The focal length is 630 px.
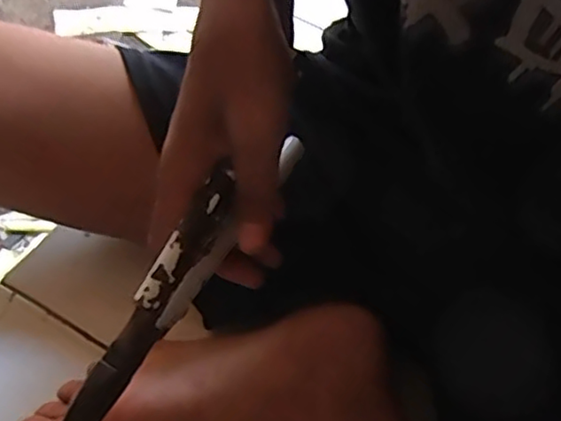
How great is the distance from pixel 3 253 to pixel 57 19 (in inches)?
12.22

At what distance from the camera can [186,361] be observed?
1.302ft

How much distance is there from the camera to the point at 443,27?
0.275 m

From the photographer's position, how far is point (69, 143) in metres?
0.442

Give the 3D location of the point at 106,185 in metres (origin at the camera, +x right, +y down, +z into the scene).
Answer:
(-0.121, -0.014, 0.454)

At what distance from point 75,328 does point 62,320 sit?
0.012 meters

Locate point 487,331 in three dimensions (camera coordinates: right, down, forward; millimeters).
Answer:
(125, 74, 371)

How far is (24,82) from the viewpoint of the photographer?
43.8 cm

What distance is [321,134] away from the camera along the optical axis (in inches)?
15.56

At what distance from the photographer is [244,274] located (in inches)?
14.40

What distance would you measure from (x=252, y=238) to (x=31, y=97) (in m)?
0.205

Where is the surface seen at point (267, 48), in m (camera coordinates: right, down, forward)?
(-0.006, -0.073, 0.311)

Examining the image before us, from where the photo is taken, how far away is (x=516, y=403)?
14.03 inches

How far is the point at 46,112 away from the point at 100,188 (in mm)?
59

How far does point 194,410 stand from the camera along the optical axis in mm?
372

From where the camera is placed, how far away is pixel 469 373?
0.369 m
